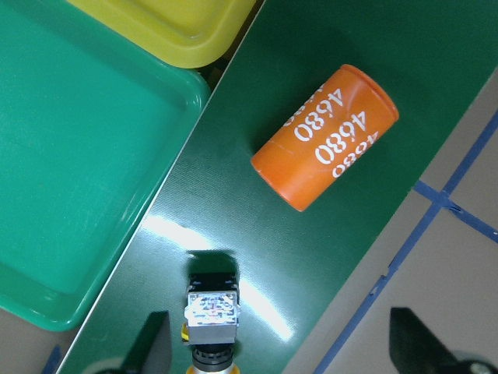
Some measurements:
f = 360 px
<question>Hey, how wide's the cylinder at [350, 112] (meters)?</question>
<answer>Close to 0.044 m.</answer>
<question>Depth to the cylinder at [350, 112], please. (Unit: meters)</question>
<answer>The camera is 0.199 m from the cylinder at [350, 112].</answer>
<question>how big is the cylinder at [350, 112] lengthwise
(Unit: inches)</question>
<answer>I'd guess 3.2 in.</answer>
